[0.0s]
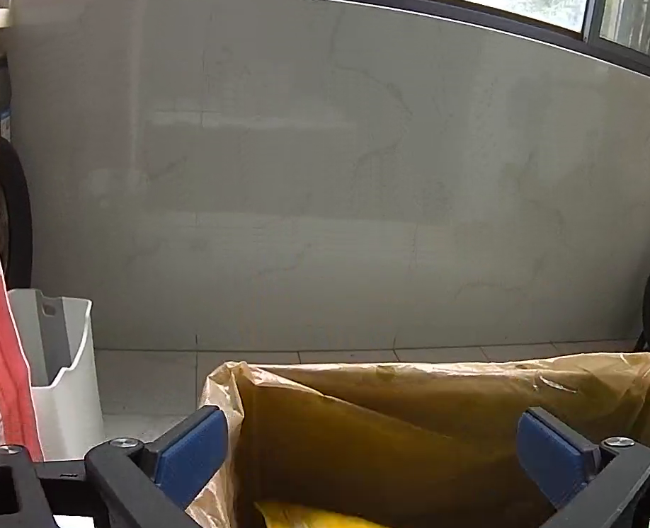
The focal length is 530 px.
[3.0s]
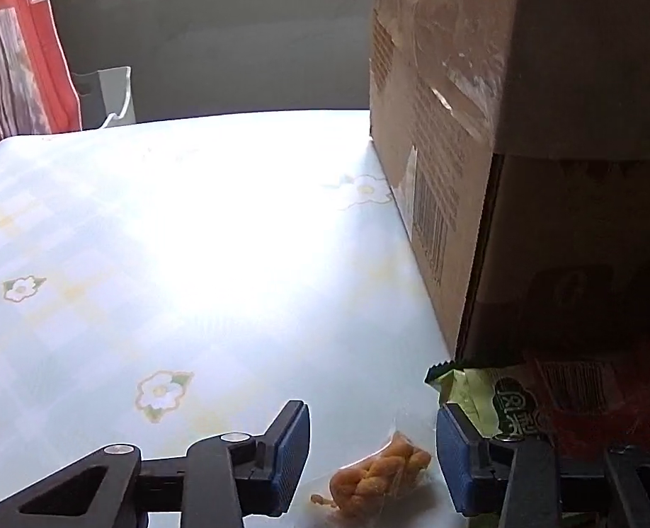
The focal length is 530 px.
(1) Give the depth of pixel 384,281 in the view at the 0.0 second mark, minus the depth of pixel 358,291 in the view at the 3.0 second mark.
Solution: 128 cm
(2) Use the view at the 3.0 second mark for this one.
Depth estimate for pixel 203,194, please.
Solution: 31 cm
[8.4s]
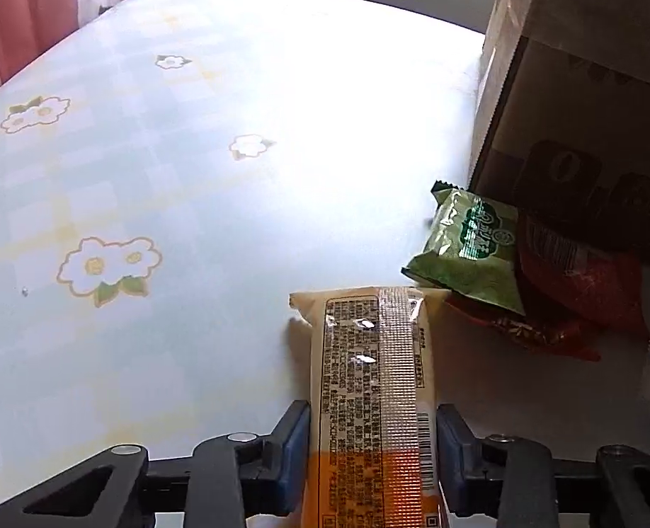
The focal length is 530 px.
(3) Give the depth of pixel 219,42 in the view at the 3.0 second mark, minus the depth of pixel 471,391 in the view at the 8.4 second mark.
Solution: 108 cm
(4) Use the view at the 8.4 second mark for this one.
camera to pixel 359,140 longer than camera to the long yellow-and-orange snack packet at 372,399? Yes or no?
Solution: yes
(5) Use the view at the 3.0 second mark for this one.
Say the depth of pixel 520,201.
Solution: 15 cm
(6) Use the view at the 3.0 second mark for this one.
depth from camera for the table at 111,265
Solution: 26 cm
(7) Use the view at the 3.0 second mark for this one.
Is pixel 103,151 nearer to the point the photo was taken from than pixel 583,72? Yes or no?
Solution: no
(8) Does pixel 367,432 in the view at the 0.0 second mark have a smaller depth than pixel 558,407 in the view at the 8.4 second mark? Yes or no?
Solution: no
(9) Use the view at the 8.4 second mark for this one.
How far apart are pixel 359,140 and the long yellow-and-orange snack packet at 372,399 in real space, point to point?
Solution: 19 cm
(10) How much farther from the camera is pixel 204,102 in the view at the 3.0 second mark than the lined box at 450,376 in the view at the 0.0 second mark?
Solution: 108 cm
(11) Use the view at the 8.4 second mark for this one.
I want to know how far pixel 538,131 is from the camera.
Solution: 22 cm
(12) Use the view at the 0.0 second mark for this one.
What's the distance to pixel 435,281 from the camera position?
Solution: 155 cm
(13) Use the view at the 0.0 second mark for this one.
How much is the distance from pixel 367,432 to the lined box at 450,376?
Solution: 6 cm
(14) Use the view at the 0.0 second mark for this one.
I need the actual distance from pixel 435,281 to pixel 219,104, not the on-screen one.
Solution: 79 cm
